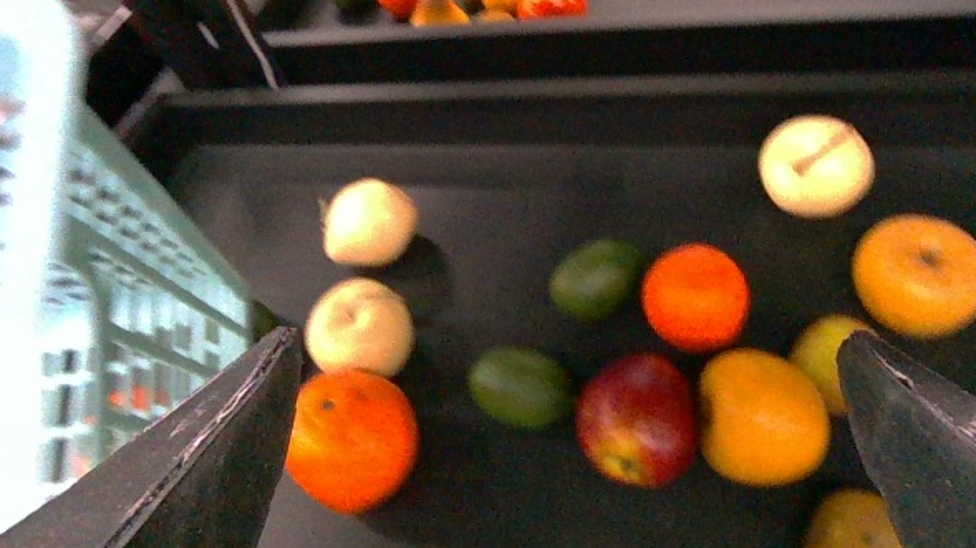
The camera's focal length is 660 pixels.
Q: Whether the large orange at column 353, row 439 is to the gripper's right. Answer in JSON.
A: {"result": false}
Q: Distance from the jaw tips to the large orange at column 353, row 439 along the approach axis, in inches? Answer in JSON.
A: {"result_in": 8.9}
